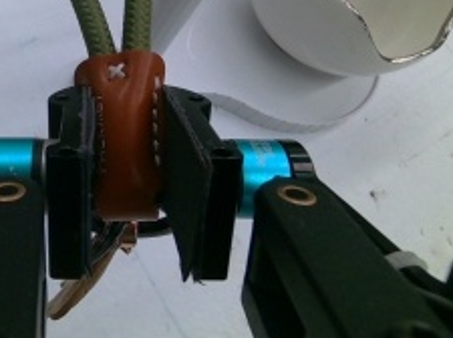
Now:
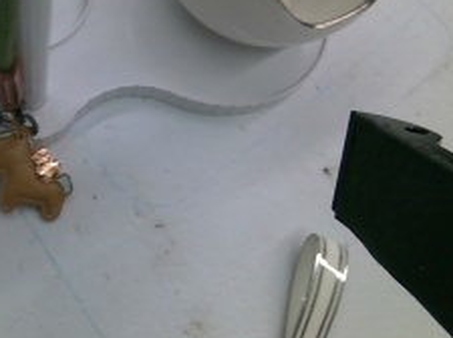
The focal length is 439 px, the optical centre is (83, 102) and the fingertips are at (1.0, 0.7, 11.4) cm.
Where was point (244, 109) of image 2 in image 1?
[305, 128]
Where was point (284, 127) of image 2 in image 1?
[337, 150]
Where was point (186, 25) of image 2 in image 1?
[257, 45]
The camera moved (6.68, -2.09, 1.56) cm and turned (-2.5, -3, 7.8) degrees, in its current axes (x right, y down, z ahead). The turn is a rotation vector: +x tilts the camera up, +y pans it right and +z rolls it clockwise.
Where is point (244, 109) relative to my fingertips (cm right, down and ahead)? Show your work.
Match in image 1: (305, 128)
Lens distortion: small
Corrected for the turn = (305, 128) rotated by (2.5, 3, -7.8) degrees = (335, 77)
Parallax in x = 335 - 244 = 91 px
Pixels from centre = 335 - 83 = 252 px
Depth = (focal length * move right - pixels from centre * move ahead) / parallax = (439 * 6.68 - 252 * 1.56) / 91 = (2932.52 - 393.12) / 91 = 2539.4 / 91 = 27.9 cm
Right of the camera = (x - centre x) * depth / focal length = (244 - 83) * 27.9 / 439 = 10.2 cm
Down from the camera = (y - centre y) * depth / focal length = (109 - 102) * 27.9 / 439 = 0.4 cm
From the fingertips = (right, down, depth) - fingertips = (10.2, 0.4, 27.9) - (1.0, 0.7, 11.4) = (9.2, -0.3, 16.5) cm
Between the fingers? no
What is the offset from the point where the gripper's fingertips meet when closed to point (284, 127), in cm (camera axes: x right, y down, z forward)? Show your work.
Match in image 1: (337, 150)
Lens distortion: small
Corrected for the turn = (337, 150) rotated by (2.5, 3, -7.8) degrees = (371, 94)
Parallax in x = 371 - 284 = 87 px
Pixels from centre = 371 - 83 = 288 px
Depth = (focal length * move right - pixels from centre * move ahead) / parallax = (439 * 6.68 - 288 * 1.56) / 87 = (2932.52 - 449.28) / 87 = 2483.24 / 87 = 28.5 cm
Right of the camera ~ 13.2 cm
Down from the camera ~ 1.6 cm
From the fingertips = (right, down, depth) - fingertips = (13.2, 1.6, 28.5) - (1.0, 0.7, 11.4) = (12.2, 0.9, 17.1) cm
Between the fingers? no
